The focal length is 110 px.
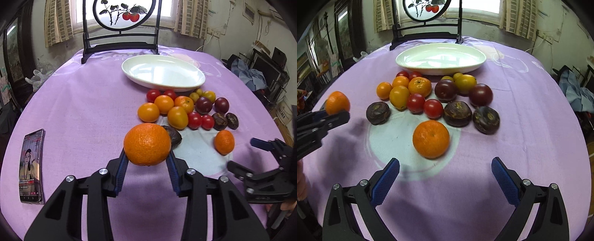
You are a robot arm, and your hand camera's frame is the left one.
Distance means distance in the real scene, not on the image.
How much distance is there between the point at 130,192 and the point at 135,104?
17.0 cm

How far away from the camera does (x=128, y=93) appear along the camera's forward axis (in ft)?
0.858

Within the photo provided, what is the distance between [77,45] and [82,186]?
51.60 inches

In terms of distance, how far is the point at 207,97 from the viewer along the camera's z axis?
241 millimetres

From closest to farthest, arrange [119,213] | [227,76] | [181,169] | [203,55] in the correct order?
[181,169] < [119,213] < [227,76] < [203,55]

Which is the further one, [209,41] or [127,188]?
[209,41]

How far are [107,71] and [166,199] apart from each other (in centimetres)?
37.0

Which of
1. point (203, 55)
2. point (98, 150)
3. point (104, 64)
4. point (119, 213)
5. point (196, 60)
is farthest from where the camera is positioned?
point (203, 55)

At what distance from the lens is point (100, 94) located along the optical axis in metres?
0.254

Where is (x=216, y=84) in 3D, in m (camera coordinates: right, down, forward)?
(0.248, -0.134, 0.339)

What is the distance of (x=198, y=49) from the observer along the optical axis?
905 mm

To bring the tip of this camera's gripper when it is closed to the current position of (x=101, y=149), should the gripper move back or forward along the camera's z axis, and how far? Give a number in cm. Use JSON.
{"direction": "forward", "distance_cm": 3.6}

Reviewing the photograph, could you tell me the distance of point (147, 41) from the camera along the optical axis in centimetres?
93.9

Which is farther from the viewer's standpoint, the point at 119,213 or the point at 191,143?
the point at 191,143

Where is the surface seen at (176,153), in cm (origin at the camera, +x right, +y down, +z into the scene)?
(4.8, 5.0, 17.1)

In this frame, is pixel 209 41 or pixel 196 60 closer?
pixel 196 60

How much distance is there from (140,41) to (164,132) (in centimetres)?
52.3

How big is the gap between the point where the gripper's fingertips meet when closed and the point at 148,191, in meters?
0.058

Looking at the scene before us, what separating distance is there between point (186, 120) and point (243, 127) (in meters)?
0.184

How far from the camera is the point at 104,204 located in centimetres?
4.9

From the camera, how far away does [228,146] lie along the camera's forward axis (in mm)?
153

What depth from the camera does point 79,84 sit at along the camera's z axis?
0.918 feet

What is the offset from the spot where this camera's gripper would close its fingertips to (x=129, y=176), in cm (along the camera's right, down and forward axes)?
(-2.3, 4.0, 1.4)

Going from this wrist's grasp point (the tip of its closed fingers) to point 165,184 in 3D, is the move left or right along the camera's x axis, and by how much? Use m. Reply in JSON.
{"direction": "right", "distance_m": 0.026}

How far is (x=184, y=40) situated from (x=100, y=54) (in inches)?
36.76

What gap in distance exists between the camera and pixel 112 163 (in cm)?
9.0

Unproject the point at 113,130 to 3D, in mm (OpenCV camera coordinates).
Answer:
(-58, 15, 192)
